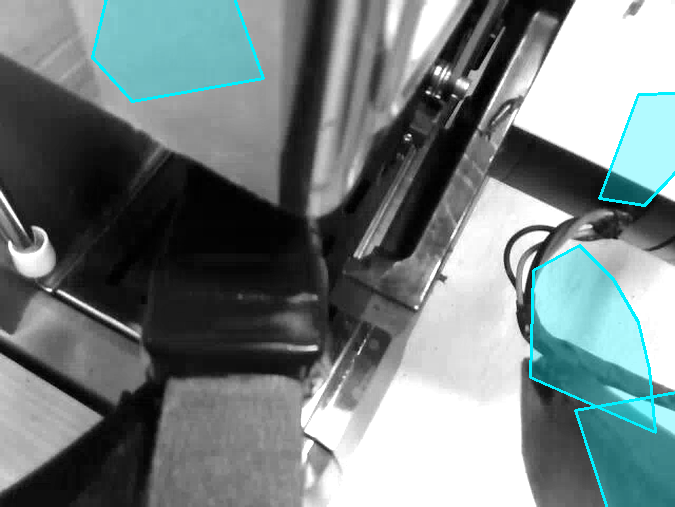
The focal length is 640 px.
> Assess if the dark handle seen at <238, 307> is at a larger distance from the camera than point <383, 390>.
No
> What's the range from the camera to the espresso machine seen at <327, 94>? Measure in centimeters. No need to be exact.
Approximately 5 centimeters.
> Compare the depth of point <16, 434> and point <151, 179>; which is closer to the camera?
Point <16, 434> is nearer.
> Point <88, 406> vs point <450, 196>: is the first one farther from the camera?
Yes
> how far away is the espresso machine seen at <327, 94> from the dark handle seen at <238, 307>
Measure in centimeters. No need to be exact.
Somewhere around 4 centimeters.
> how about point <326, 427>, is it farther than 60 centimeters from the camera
No
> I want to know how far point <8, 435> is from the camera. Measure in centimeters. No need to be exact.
Estimated at 23 centimeters.
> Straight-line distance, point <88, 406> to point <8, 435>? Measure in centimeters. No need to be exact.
Straight line: 3 centimeters.
